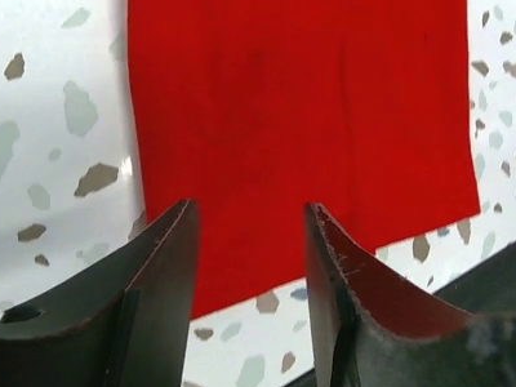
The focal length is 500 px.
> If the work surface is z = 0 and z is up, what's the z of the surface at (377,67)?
About 0 mm
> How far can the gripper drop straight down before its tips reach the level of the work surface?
About 85 mm
